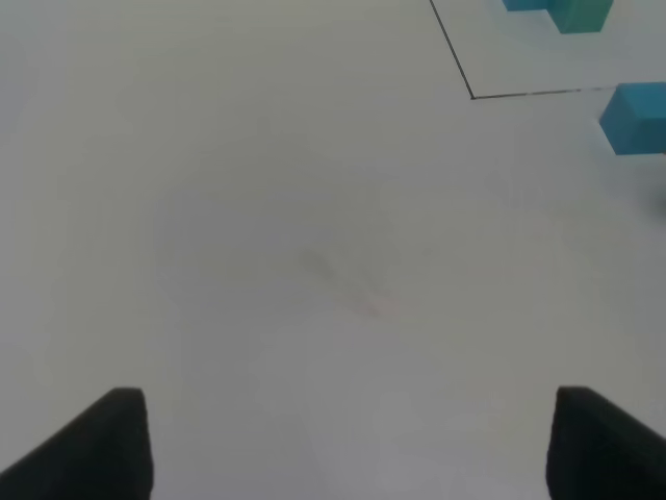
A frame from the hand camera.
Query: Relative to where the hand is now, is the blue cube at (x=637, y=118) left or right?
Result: Right, I think.
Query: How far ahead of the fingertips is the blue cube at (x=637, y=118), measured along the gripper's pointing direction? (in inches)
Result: Roughly 15.1 inches ahead of the tips.
